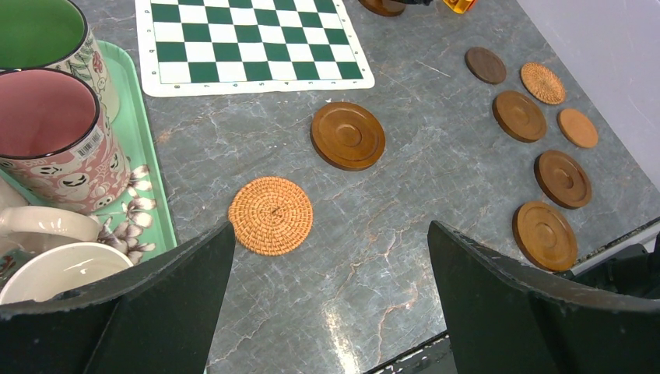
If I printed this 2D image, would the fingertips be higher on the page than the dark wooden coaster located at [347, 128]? No.
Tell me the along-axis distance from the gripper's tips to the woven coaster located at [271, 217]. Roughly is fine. 0.15 metres along the approach axis.
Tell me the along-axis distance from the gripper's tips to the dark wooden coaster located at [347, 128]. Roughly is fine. 0.29 metres along the approach axis.
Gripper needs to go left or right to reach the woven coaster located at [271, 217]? Left, as far as I can tell.
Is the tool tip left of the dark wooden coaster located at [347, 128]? Yes.
